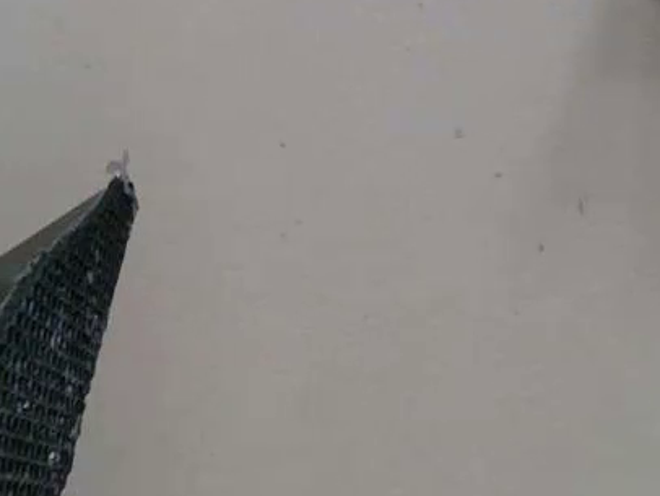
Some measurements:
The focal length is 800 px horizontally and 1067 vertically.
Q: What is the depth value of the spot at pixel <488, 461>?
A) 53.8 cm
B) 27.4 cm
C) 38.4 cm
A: A
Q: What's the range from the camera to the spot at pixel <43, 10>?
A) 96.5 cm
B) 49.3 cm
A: B
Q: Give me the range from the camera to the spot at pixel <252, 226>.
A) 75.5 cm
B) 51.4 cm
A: B
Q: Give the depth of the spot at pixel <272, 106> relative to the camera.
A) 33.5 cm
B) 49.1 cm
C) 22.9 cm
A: B
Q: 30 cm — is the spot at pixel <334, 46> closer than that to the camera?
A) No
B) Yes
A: A
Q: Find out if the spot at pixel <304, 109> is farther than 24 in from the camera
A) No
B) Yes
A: A
